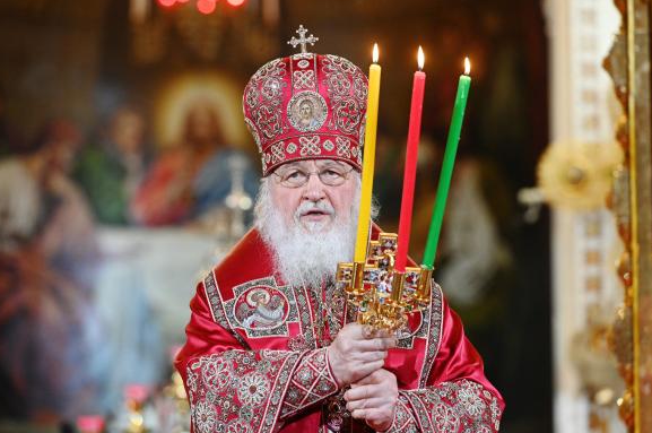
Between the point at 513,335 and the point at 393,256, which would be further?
the point at 513,335

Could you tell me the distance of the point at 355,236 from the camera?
19.4ft

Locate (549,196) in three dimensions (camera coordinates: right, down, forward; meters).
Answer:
(1.53, -0.14, 15.25)

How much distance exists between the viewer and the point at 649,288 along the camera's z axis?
5317mm

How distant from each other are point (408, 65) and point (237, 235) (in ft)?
26.3

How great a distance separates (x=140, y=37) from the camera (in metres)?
20.2

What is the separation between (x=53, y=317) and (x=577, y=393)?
4.73 m

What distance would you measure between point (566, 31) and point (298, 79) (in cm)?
1255

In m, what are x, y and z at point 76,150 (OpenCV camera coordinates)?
(-2.25, -0.59, 20.16)

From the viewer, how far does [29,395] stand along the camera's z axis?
19.7 m

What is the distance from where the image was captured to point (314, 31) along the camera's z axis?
19.2m

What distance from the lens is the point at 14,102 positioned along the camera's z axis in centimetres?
2000

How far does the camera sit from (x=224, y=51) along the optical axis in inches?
802

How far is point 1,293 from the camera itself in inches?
777

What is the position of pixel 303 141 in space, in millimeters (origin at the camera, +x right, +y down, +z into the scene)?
(-59, -194, 5806)

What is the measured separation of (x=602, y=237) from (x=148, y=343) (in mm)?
4449

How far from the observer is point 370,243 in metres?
4.68

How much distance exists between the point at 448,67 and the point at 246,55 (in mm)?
1988

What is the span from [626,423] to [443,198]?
1.21m

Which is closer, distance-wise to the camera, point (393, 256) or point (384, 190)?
point (393, 256)
